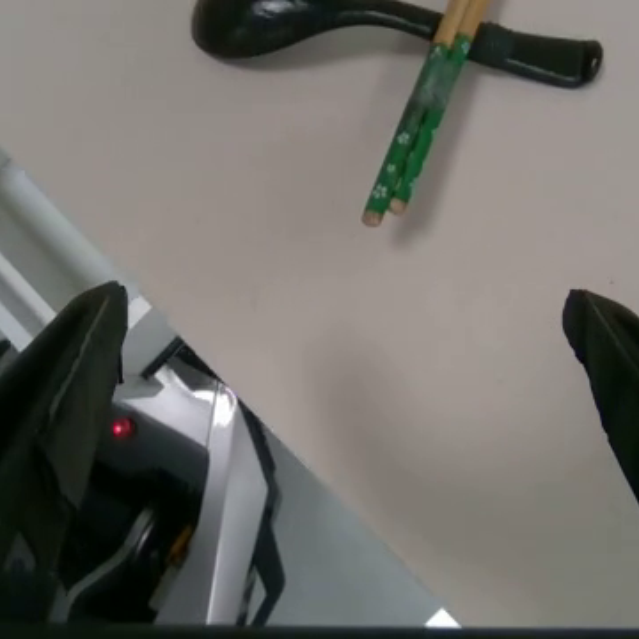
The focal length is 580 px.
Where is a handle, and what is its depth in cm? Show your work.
Location: (551, 61)
Edges: (474, 46), (598, 67)
Size in the image = √((598 - 474)² + (67 - 46)²) = 126 px
Actual size ≈ 5.6 cm
Depth = focal length · actual size / size in the image = 580 · 5.6 / 126 = 25.8 cm
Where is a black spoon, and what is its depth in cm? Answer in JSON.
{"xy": [240, 27], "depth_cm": 25.3}
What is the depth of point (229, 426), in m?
0.825
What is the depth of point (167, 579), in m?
0.891
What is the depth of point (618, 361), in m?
0.103
